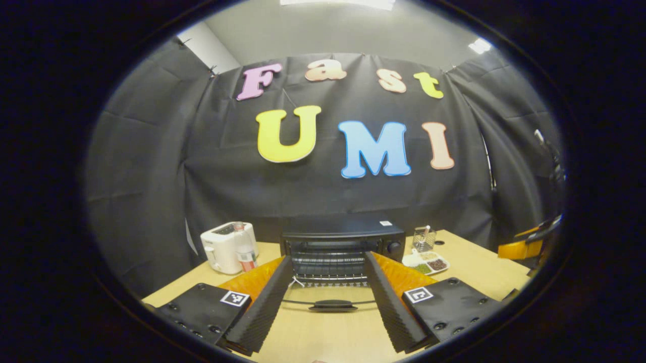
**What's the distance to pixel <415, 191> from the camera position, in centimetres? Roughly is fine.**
about 74cm

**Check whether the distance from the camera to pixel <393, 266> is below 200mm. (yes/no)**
yes

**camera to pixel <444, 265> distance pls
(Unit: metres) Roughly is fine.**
about 0.38m

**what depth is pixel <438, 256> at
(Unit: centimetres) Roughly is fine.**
about 44cm

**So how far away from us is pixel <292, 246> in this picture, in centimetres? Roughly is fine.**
about 47cm

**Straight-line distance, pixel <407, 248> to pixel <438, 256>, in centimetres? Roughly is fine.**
about 16cm

